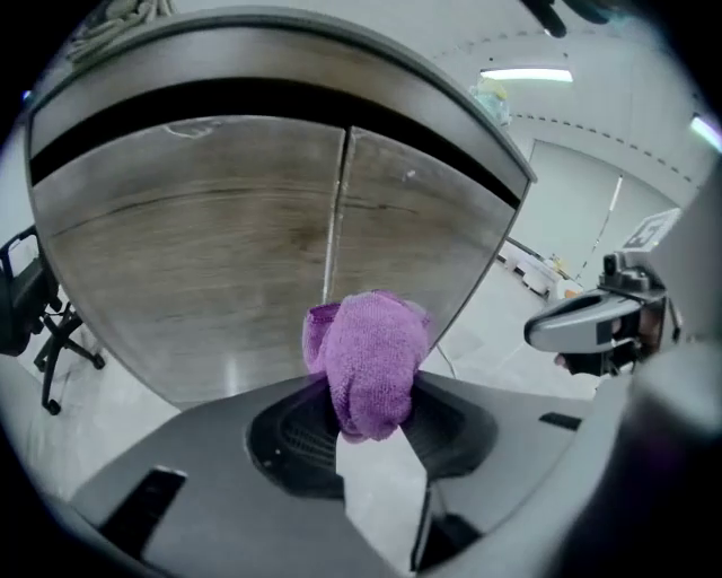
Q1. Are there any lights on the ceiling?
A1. Yes, bright strip lights.

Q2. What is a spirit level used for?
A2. It is used to check whether a surface is perfectly horizontal or vertical.

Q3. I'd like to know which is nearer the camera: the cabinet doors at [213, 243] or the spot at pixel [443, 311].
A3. the cabinet doors at [213, 243]

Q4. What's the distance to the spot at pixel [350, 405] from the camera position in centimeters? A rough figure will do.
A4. 7 cm

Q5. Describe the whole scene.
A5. A fisheye view shows a gripper with a bunched purple cloth in front of a wood-grain cabinet. Another gripper is visible on the right, and part of a black wheeled chair is on the left. The room behind has pale walls, a light floor and bright ceiling lights.

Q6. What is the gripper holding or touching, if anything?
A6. A purple cloth.

